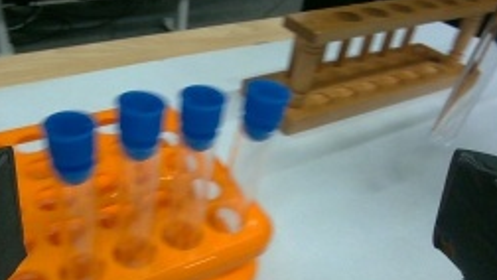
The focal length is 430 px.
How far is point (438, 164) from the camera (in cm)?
32.3
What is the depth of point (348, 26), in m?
0.300
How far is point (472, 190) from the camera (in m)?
0.076
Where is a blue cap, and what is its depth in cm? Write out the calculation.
Location: (70, 125)
Edge pixels: (69, 111), (69, 182)
Apparent size = 182 - 111 = 71 px
True size ≈ 2.2 cm
Depth = focal length · true size / apparent size = 430 · 2.2 / 71 = 13.3 cm
